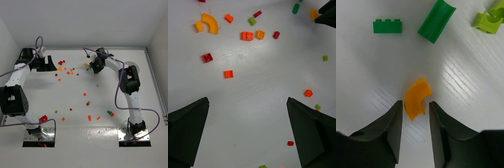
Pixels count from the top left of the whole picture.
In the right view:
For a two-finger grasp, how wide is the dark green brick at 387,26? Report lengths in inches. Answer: I'd say 0.5 in.
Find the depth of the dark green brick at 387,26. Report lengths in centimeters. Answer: It's about 12.9 cm away.
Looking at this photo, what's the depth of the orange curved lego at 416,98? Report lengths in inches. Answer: The depth is 5.9 in.
